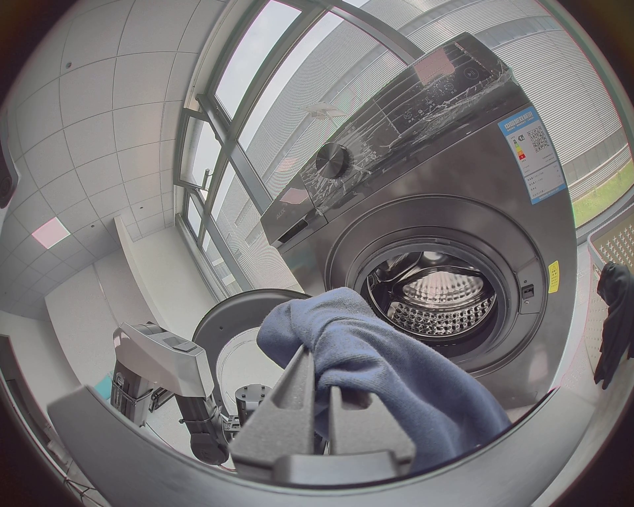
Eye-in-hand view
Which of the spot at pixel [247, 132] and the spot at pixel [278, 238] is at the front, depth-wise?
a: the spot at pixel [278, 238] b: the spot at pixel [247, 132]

a: the spot at pixel [278, 238]

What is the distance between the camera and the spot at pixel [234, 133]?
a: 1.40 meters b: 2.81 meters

a: 1.40 meters

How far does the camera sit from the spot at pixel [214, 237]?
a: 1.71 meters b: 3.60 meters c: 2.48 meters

c: 2.48 meters

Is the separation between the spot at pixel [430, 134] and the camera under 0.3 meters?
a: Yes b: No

a: Yes

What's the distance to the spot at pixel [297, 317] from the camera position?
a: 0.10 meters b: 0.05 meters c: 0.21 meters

a: 0.10 meters

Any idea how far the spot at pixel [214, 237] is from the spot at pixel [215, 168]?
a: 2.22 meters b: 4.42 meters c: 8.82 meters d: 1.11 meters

d: 1.11 meters

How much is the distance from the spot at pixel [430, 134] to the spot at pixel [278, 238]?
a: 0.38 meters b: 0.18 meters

a: 0.38 meters

